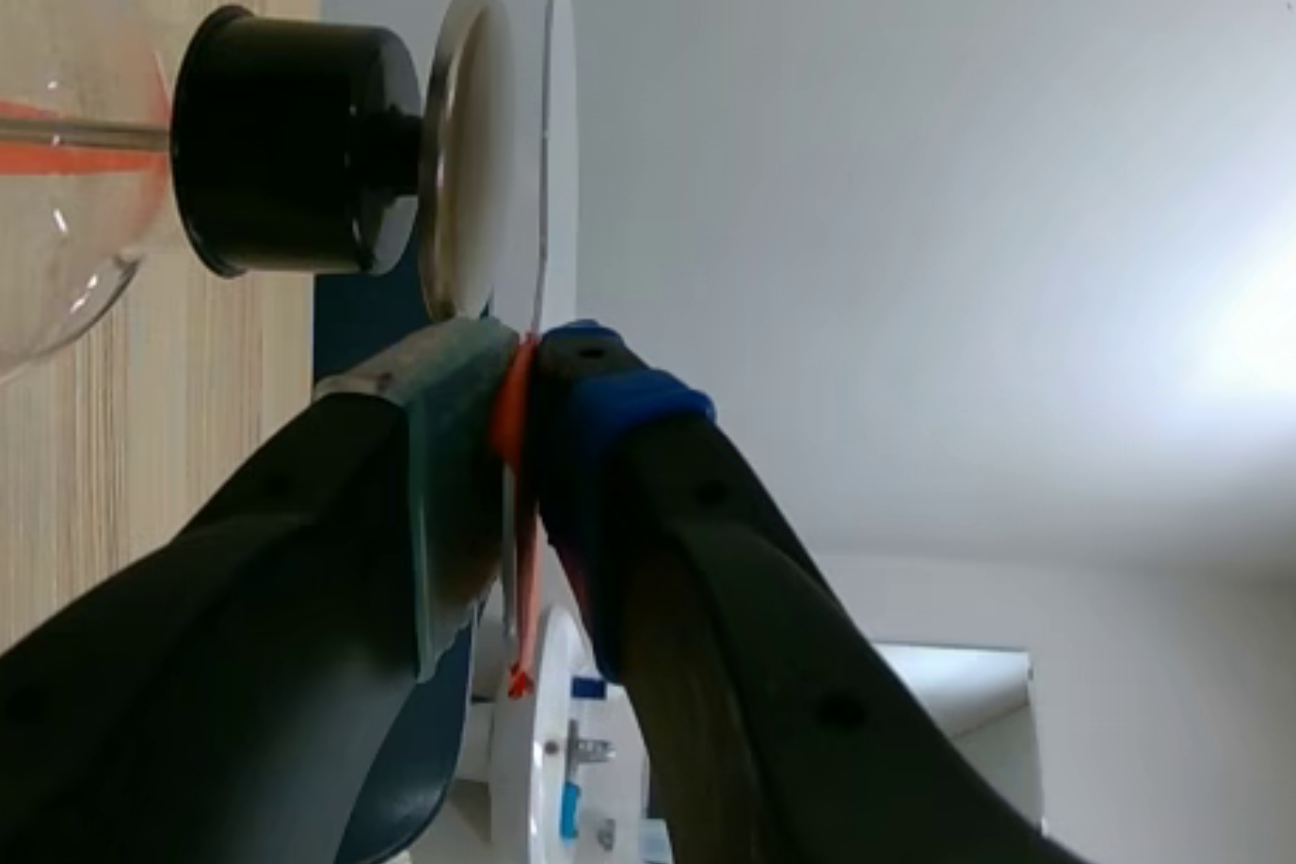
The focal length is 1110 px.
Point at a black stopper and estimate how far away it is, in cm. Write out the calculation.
Location: (292, 117)
Edge pixels: (297, 21), (297, 269)
Apparent span = 269 − 21 = 248 px
Real span ≈ 3.5 cm
Depth = focal length × real span / apparent span = 1110 × 3.5 / 248 = 15.7 cm
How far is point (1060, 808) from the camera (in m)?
2.366
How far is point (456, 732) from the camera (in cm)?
66.3
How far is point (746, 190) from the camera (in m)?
1.494
